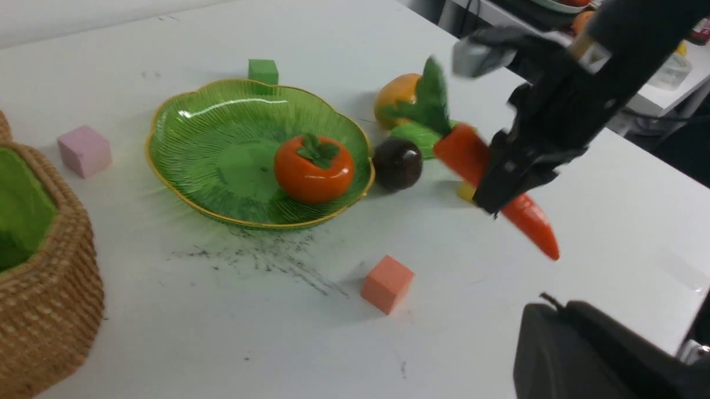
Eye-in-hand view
The camera is separated from the spot at x=420, y=44 by 41.0 inches.
From the look of it, the spot at x=332, y=49 is 36.7 inches from the camera.
Between the spot at x=146, y=263 and the spot at x=139, y=353, the more distant from the lens is the spot at x=146, y=263.
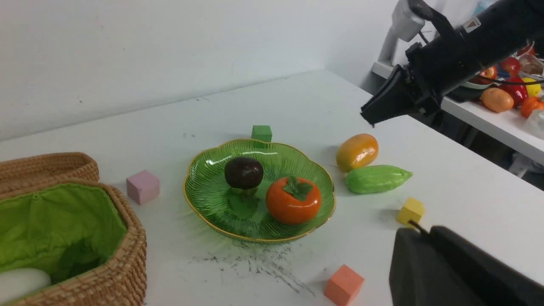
The camera is separated from the spot at x=326, y=281 by 22.0 inches.
From the look of it, the spot at x=211, y=206 is 24.5 inches from the camera.
Between the spot at x=484, y=105 and the spot at x=349, y=220, the more distant from the lens is the spot at x=484, y=105.
